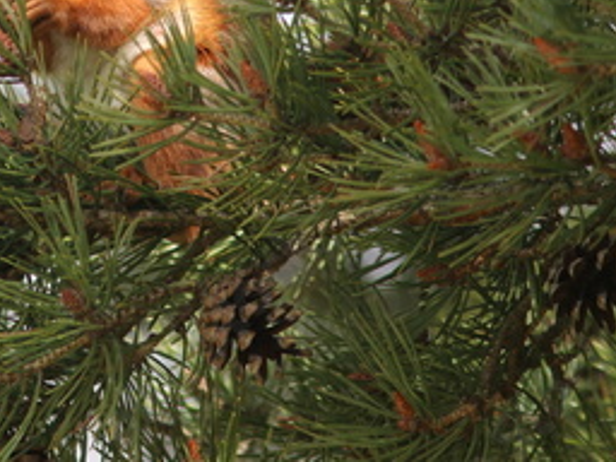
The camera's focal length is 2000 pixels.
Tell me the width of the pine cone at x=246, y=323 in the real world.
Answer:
It measures about 3.8 cm.
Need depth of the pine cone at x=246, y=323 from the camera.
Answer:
The pine cone at x=246, y=323 sits about 81.0 cm away.
